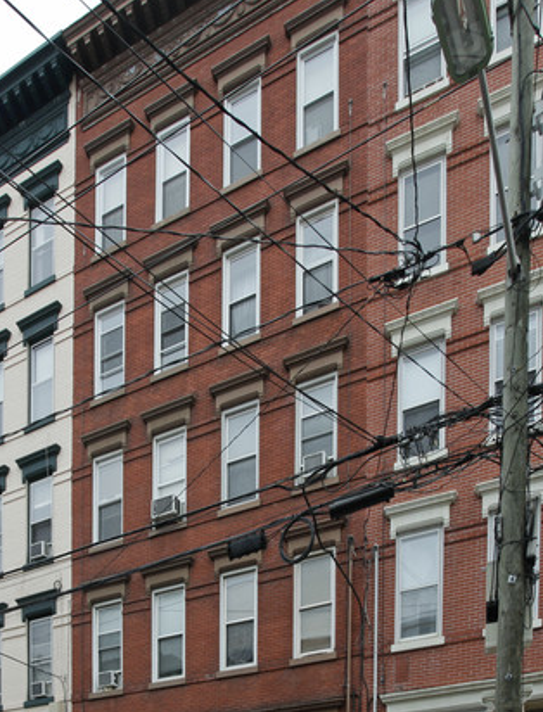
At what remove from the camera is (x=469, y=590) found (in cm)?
2009

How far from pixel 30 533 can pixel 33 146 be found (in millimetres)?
9316

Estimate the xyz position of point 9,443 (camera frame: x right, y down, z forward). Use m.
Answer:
(-6.24, 2.08, 29.81)

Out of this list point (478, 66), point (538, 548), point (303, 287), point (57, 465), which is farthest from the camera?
point (57, 465)

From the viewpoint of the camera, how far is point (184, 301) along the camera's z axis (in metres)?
25.6

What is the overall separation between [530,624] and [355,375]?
5469 mm

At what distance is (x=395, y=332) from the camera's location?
21.9 m

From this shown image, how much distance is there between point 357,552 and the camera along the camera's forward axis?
21701mm

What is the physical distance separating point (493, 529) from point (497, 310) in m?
3.52

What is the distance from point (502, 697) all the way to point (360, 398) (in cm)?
1028

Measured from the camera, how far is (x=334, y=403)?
2266 centimetres

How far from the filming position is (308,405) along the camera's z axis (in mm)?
23210

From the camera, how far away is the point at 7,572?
2903cm

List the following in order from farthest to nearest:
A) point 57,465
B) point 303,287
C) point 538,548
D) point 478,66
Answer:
1. point 57,465
2. point 303,287
3. point 538,548
4. point 478,66

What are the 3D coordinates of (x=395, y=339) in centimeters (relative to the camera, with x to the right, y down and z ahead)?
(213, -28, 2195)

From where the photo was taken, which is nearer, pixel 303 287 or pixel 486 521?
pixel 486 521

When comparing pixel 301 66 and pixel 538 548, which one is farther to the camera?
pixel 301 66

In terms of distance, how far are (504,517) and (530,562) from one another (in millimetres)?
720

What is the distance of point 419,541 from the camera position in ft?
69.1

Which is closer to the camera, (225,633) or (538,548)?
(538,548)

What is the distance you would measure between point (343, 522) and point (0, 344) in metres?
12.0

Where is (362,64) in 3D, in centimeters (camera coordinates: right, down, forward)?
(166, -536, 2348)

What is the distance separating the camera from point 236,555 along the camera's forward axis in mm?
17511
